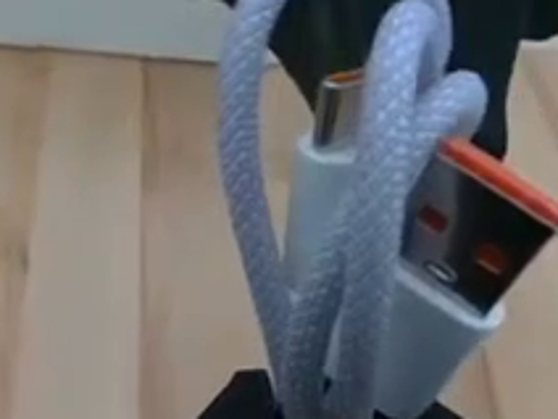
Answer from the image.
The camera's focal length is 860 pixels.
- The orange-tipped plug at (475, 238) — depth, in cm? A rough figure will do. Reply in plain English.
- The distance from the camera to the orange-tipped plug at (475, 238) is 9 cm.
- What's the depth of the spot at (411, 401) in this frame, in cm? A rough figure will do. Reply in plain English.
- Relative to the camera, the spot at (411, 401) sits at a depth of 9 cm.
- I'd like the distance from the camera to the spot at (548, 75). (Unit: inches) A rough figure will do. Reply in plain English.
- The spot at (548, 75) is at a depth of 18 in.
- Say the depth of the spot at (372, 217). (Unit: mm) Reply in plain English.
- Looking through the camera, the spot at (372, 217) is about 80 mm away.
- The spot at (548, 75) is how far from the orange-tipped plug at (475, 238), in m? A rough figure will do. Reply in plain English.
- The distance separating the orange-tipped plug at (475, 238) and the spot at (548, 75) is roughly 0.40 m.
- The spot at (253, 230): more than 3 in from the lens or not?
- yes
